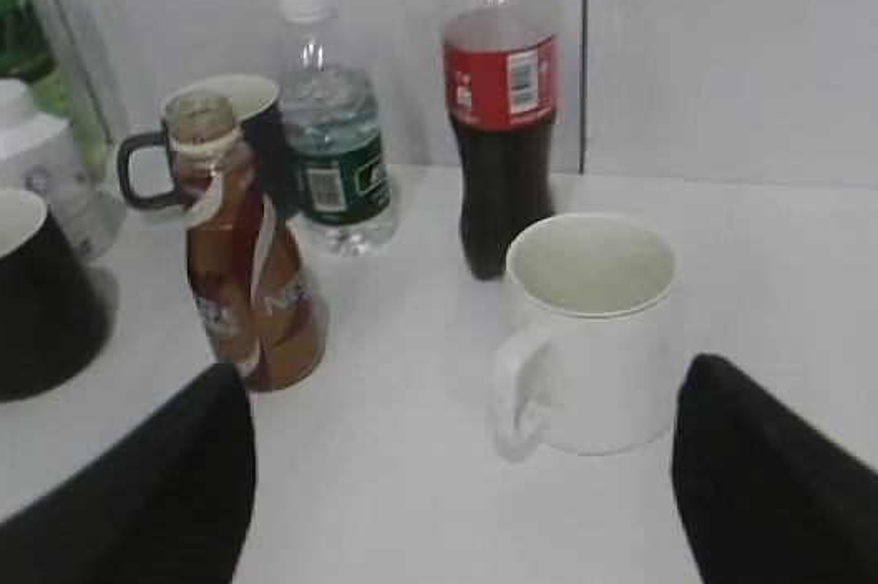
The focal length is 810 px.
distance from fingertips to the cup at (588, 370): 24 cm.
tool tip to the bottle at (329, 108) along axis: 37 cm.
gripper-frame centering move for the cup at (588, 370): Right 6 cm, down 12 cm.
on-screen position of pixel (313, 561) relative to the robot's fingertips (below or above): Below.
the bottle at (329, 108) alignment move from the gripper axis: Left 7 cm, down 5 cm.
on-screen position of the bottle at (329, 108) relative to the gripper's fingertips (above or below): Above.
